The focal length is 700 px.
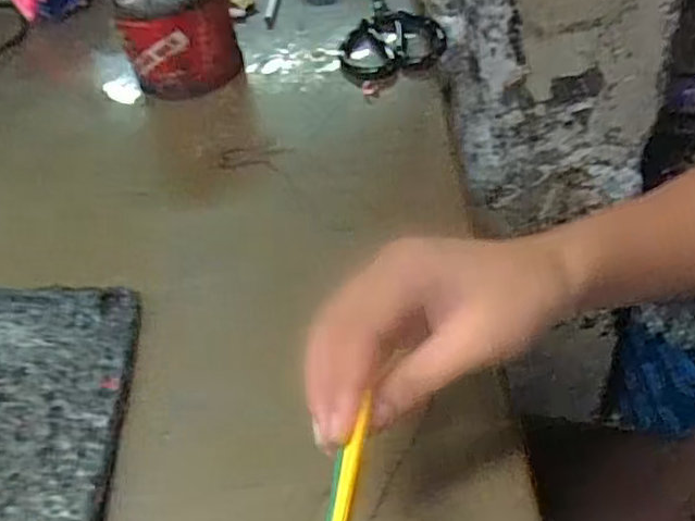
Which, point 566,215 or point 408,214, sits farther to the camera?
point 566,215

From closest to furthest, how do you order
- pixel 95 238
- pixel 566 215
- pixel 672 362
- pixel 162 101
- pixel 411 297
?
pixel 411 297 → pixel 672 362 → pixel 95 238 → pixel 162 101 → pixel 566 215

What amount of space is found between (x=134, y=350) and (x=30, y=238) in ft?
0.708

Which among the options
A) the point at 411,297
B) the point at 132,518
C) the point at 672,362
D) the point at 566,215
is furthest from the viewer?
the point at 566,215

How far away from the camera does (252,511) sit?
373mm

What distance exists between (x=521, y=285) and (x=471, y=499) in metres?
0.132

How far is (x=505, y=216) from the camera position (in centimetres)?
76.4

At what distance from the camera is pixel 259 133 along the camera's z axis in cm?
61.0

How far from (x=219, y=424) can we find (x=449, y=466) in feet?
0.452

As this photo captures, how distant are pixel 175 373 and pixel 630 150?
19.93 inches

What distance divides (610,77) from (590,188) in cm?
13.6

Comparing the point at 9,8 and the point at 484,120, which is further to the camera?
the point at 9,8

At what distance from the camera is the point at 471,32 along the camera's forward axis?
2.159ft

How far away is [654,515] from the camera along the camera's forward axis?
1.560 ft

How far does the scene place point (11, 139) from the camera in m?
0.694

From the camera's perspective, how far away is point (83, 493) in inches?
15.05

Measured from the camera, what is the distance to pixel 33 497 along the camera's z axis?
1.248 feet

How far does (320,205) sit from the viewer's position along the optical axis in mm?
551

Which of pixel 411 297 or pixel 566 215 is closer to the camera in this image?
pixel 411 297

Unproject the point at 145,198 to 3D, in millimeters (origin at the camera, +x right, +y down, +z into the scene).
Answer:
(-164, -50, 577)

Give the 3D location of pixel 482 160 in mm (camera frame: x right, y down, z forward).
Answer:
(140, -104, 723)

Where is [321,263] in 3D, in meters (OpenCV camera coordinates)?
(-0.019, 0.002, 0.505)

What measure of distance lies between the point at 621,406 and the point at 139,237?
39.6cm
